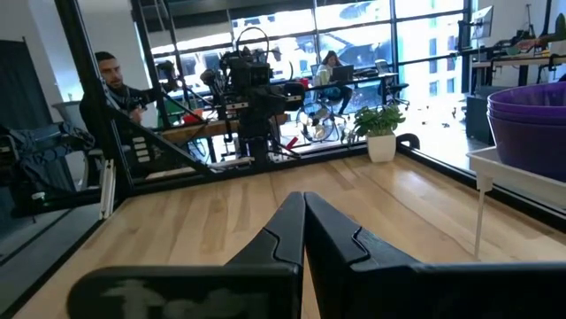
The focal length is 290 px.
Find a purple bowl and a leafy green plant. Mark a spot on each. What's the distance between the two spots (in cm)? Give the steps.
Purple bowl: pixel (531, 150), depth ~ 20.5 cm
Leafy green plant: pixel (376, 122), depth ~ 67.6 cm
Offset across the image ~ 8.8 cm
Depth offset = 67.6 - 20.5 = 47.1 cm
Distance = sqrt(offset across the image**2 + depth offset**2) = sqrt(8.8**2 + 47.1**2) = 47.9 cm
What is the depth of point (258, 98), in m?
0.611
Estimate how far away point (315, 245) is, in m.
0.087
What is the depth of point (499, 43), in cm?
365.5
